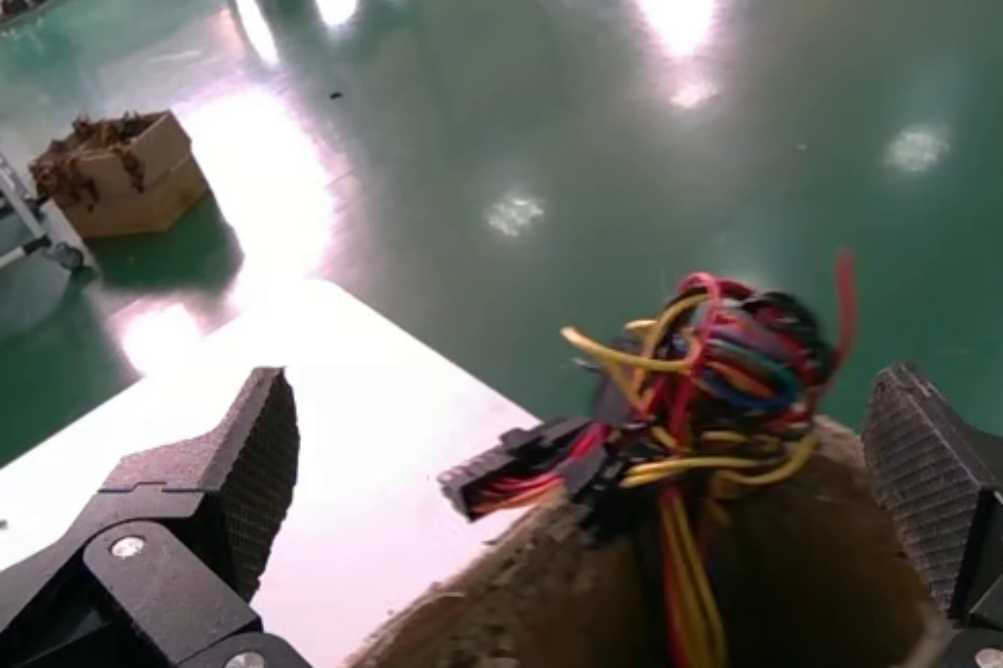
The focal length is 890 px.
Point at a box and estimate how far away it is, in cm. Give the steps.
Position in the image: (146, 182)
Edge pixels: (56, 198), (194, 162)
Apparent span = sqrt((194 - 56)^2 + (198 - 162)^2) = 143 px
True span ≈ 41.0 cm
Distance = focal length * true span / apparent span = 890 * 41.0 / 143 = 255.2 cm
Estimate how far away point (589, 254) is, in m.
2.09
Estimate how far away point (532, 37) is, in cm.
321.1
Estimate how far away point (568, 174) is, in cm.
239.7
